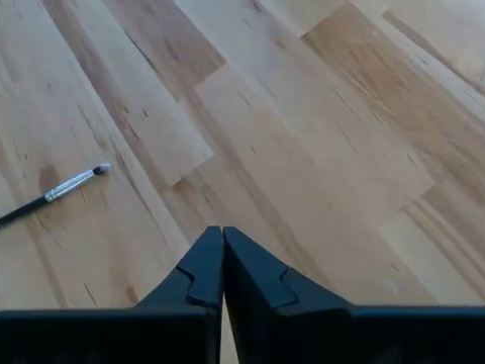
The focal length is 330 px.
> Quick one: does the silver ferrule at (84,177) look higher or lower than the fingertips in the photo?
higher
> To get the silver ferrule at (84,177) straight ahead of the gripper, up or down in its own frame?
down
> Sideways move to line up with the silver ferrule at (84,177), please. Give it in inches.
left by 3.5 inches
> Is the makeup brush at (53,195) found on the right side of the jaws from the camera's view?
no
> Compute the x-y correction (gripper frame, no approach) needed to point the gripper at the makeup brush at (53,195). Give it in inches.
left by 4.4 inches, then down by 1.4 inches
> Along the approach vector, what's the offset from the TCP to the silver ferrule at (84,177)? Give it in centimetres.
12.1 centimetres
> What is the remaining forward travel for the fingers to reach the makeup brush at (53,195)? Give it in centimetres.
11.9 centimetres
